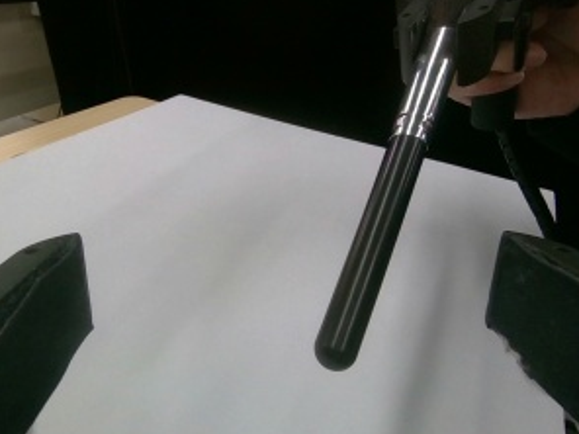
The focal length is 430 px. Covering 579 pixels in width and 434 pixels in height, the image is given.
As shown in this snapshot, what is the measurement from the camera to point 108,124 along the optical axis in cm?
51.4

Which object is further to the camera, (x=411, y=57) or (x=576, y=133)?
(x=576, y=133)

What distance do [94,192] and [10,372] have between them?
1.135 ft

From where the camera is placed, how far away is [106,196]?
0.372 metres

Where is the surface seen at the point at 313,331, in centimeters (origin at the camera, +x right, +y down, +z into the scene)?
(1.5, 7.2, 27.1)

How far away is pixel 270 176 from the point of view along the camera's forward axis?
0.441m

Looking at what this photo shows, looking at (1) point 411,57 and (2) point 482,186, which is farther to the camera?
(2) point 482,186

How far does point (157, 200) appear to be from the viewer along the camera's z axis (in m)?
0.376

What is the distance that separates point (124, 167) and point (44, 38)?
152.6 cm

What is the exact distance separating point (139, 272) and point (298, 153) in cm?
26.1

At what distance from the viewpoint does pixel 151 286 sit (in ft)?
0.929

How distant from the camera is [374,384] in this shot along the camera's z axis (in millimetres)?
244

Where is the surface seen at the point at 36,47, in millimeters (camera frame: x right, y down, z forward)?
(-979, -657, 1542)

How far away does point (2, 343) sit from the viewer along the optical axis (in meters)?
0.060

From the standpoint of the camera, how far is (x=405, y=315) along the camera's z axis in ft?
0.961

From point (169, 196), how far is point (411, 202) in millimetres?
233

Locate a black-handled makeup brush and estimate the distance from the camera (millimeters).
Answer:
(376, 221), 128 millimeters

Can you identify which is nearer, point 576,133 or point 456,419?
point 456,419
